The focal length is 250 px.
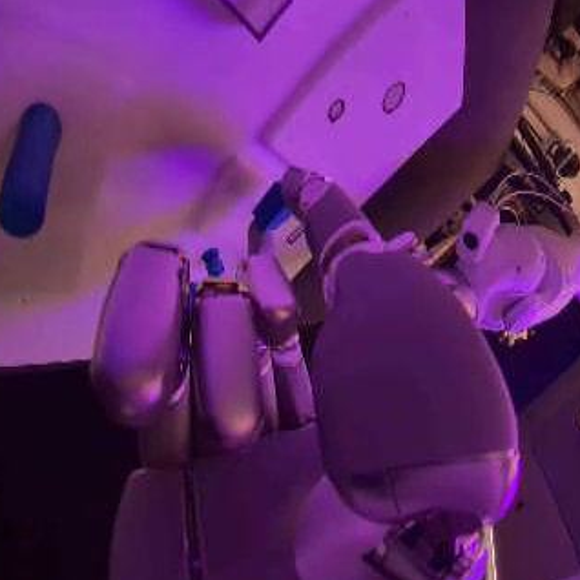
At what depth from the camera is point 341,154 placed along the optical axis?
17.0 centimetres

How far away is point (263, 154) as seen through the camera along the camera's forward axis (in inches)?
5.71

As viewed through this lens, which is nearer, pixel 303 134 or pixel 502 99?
pixel 303 134

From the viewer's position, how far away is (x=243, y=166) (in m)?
0.145

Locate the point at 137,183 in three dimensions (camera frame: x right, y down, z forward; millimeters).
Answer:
(-82, -44, 113)

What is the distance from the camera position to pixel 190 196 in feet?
0.463

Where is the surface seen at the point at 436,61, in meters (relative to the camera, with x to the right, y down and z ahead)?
(0.106, -0.139, 0.131)

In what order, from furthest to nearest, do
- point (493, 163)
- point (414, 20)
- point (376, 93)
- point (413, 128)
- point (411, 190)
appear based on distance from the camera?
point (493, 163), point (411, 190), point (413, 128), point (376, 93), point (414, 20)

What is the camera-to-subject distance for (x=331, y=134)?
0.489ft

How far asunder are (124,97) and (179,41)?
3.0 cm

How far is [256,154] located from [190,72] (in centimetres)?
6.0

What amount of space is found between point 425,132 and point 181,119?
0.731 feet

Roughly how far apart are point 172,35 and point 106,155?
54 mm

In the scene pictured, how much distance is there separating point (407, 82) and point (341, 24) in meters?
0.071

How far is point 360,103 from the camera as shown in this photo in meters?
0.137

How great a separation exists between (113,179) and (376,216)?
286 mm

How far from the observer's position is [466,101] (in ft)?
0.632

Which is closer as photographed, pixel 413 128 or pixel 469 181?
pixel 413 128

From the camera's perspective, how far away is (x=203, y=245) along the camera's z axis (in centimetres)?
18.2

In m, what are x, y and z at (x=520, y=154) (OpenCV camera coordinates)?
(0.564, -0.273, 0.396)

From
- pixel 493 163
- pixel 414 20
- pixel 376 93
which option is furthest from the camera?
pixel 493 163

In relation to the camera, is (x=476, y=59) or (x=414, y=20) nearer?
(x=414, y=20)

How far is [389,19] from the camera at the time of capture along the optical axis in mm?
95
